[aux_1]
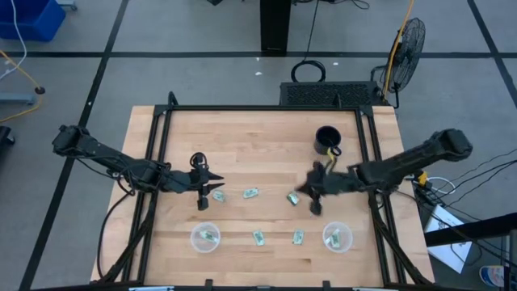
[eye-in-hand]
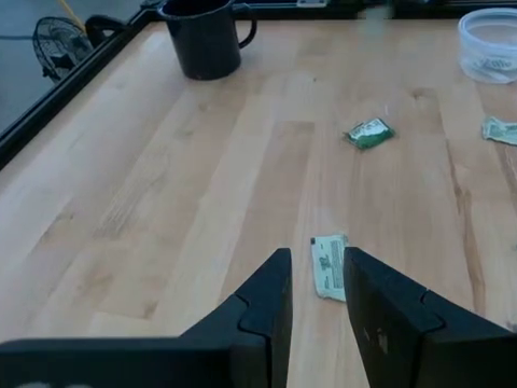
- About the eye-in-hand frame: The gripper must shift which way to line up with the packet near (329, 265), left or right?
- Right
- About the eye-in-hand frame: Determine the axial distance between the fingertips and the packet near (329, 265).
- 14.6cm
